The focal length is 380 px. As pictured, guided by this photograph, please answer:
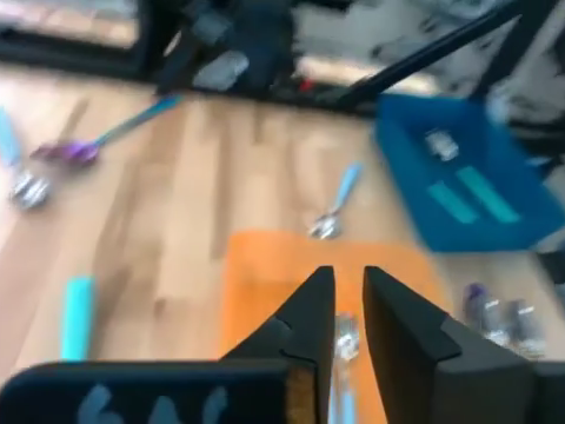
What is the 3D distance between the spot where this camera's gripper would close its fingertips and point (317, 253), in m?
0.31

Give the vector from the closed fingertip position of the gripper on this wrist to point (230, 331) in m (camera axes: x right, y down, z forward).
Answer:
(-0.065, 0.085, 0.231)

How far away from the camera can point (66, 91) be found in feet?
1.69

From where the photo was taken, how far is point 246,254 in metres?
0.39

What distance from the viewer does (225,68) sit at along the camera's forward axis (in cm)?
55.2

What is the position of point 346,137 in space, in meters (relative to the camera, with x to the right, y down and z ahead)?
(0.097, -0.112, 0.568)

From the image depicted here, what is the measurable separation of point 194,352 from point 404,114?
462 mm

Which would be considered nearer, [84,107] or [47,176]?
[47,176]

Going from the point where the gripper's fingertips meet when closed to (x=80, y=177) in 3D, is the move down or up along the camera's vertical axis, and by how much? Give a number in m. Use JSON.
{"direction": "up", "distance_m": 0.057}

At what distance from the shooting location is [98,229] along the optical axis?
0.39 m

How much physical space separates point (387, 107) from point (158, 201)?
13.07 inches

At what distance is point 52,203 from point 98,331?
0.15 m

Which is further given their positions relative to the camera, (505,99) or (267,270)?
(505,99)

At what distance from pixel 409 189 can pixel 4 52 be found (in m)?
0.54

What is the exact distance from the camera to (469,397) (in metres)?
0.05

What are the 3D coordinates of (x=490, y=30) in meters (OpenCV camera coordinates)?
(0.285, -0.250, 0.500)

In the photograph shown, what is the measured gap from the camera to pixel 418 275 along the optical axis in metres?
0.42

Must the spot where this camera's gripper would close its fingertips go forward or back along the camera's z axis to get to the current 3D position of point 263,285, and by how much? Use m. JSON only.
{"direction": "forward", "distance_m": 0.269}

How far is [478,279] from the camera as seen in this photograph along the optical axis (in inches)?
16.94

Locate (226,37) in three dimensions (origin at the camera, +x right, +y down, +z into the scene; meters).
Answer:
(-0.073, -0.233, 0.517)

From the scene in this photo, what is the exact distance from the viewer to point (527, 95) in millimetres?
718

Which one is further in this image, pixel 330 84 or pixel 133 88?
pixel 330 84

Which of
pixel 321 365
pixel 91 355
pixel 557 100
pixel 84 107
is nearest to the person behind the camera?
pixel 321 365

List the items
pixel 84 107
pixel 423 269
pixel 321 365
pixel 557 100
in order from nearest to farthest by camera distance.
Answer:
pixel 321 365 < pixel 423 269 < pixel 84 107 < pixel 557 100

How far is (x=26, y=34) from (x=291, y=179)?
1.375 feet

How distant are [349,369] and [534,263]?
0.31 meters

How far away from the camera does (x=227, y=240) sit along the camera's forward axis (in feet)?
1.32
